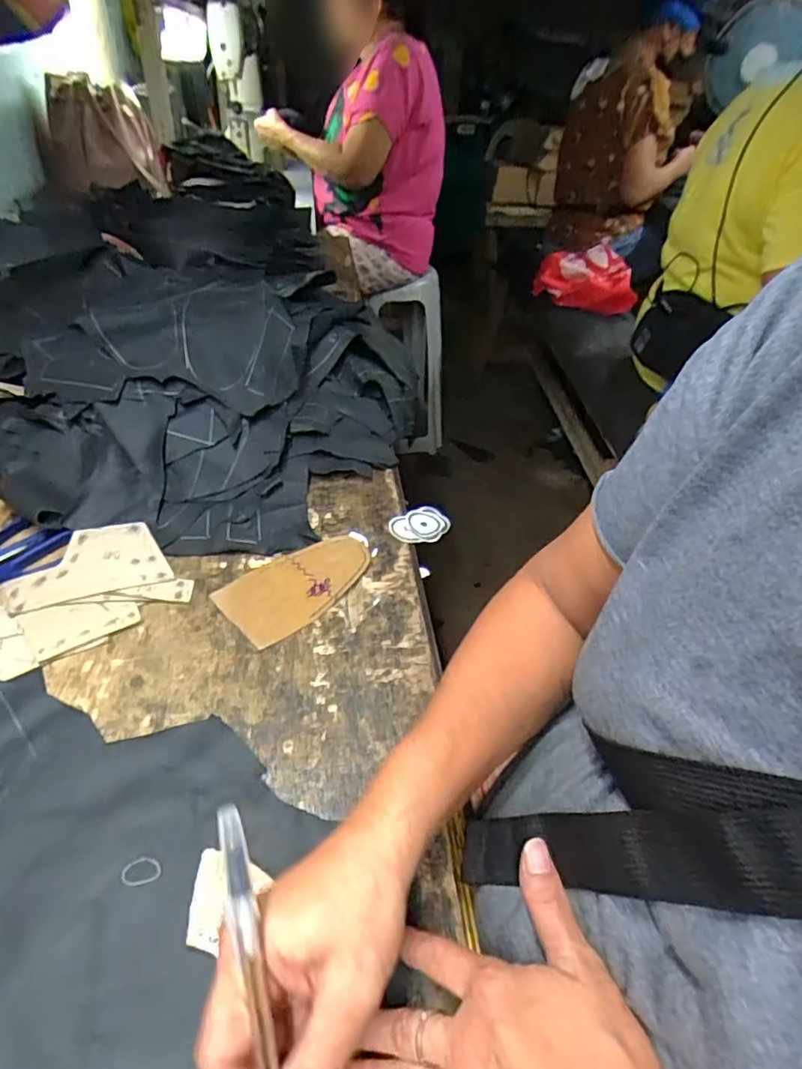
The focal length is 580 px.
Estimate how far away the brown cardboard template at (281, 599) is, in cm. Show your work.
Edge pixels: (232, 624), (368, 544)
Real span ≈ 13.9 cm
Span in pixels = √((368 - 232)² + (624 - 544)²) = 158 px
Depth = focal length × real span / span in pixels = 580 × 13.9 / 158 = 51.0 cm
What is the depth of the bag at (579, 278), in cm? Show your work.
Edge pixels: (533, 294), (637, 294)
Real span ≈ 30.0 cm
Span in pixels = 637 - 533 = 104 px
Depth = focal length × real span / span in pixels = 580 × 30.0 / 104 = 167.3 cm
